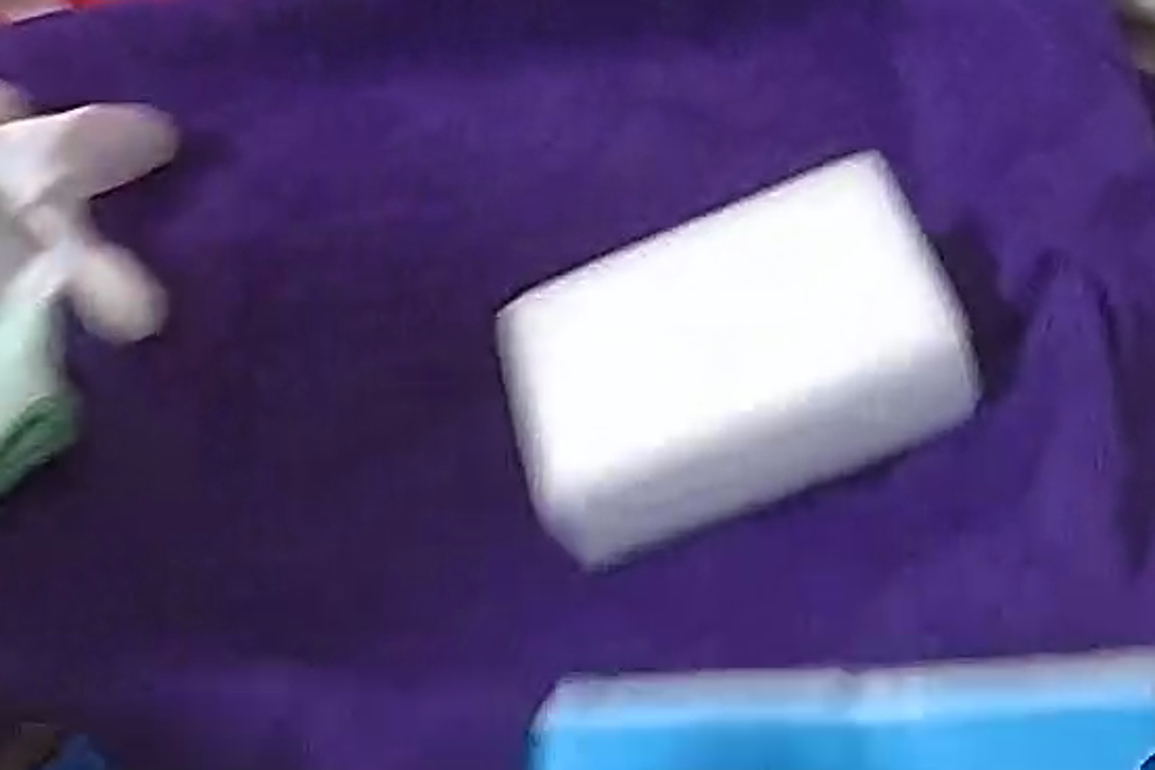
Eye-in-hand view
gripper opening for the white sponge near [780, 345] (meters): 0.055
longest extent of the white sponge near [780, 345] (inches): 3.3
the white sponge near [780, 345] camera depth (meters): 0.229
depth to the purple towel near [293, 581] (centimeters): 26.3
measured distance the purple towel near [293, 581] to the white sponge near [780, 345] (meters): 0.114
